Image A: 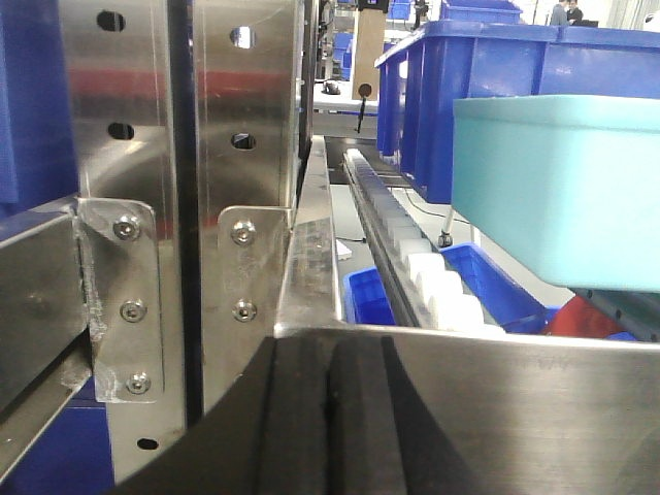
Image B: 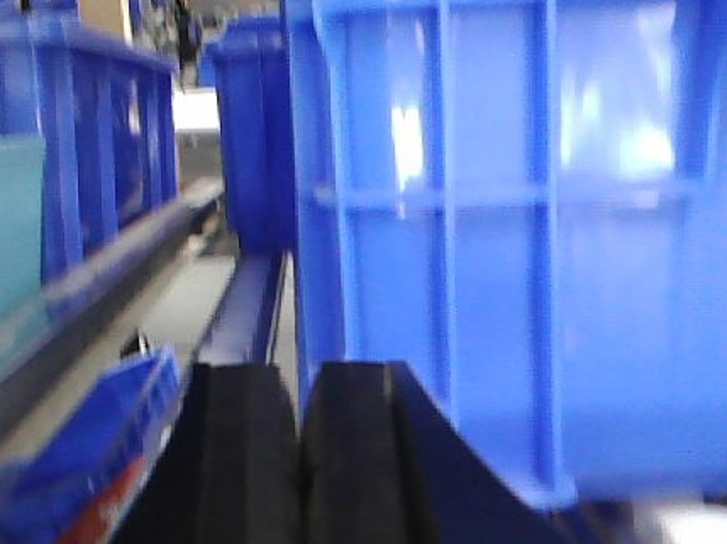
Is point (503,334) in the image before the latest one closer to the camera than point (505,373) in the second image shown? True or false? True.
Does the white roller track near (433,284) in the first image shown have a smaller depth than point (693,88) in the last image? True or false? False.
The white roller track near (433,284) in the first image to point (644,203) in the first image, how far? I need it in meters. Approx. 0.120 m.
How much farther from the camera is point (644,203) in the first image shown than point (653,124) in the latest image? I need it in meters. 0.045 m.
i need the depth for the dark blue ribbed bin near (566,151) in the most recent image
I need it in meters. Approx. 0.228 m.
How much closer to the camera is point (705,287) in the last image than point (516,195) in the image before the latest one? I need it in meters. 0.091 m.
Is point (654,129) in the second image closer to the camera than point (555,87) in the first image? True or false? True.
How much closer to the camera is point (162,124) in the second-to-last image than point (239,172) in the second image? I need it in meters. 0.393 m.
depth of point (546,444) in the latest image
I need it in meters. Approx. 0.260 m.
